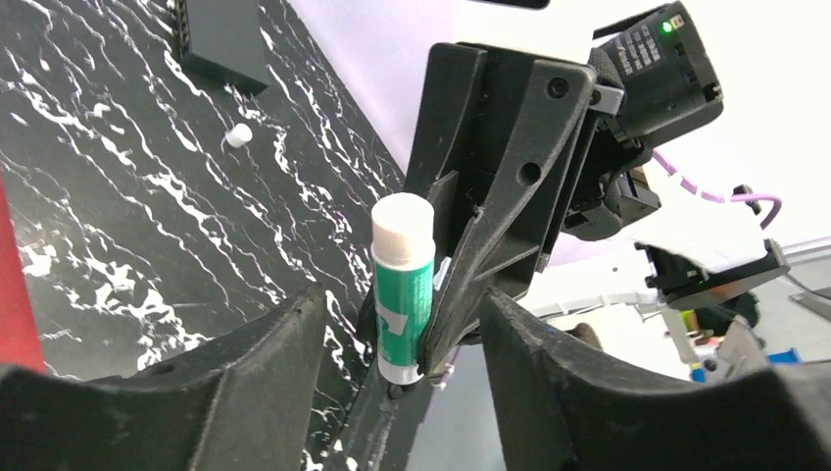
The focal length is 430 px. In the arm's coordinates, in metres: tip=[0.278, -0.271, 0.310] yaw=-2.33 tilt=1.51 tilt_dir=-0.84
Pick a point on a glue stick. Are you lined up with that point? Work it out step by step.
Glue stick: pixel (402, 285)
Going straight down, the gripper lands at: (72, 404)
Gap right in the image ≈ -0.014 m (measured parallel to the ground, though from here the point appears right of the landing spot)
Gap up in the image ≈ -0.008 m (measured parallel to the ground, though from here the point appears above the landing spot)
Image right, in the arm's axes = (cos(yaw), sin(yaw)) = (cos(-2.33), sin(-2.33)) = (-0.688, -0.725)
Image up, in the arm's axes = (-sin(yaw), cos(yaw)) = (0.725, -0.688)
Move = gap right × image right + gap up × image up = -0.014 × (-0.688, -0.725) + (-0.008) × (0.725, -0.688) = (0.004, 0.016) m
New position = tip + move = (0.278, -0.271) + (0.004, 0.016) = (0.282, -0.255) m
Distance to move = √(0.004² + 0.016²) = 0.016 m
Lined up (within 0.02 m)? 0.016 < 0.02, so yes
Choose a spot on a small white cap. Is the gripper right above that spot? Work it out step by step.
Small white cap: pixel (237, 135)
Going straight down, the gripper lands at: (72, 404)
Gap right in the image ≈ 0.041 m
Gap up in the image ≈ 0.294 m
Image right, in the arm's axes = (cos(yaw), sin(yaw)) = (cos(-2.33), sin(-2.33)) = (-0.688, -0.725)
Image up, in the arm's axes = (-sin(yaw), cos(yaw)) = (0.725, -0.688)
Move = gap right × image right + gap up × image up = 0.041 × (-0.688, -0.725) + 0.294 × (0.725, -0.688) = (0.185, -0.232) m
New position = tip + move = (0.278, -0.271) + (0.185, -0.232) = (0.463, -0.503) m
Distance to move = √(0.185² + (-0.232)²) = 0.297 m
Lined up (within 0.02 m)? 0.297 ≥ 0.02, so no
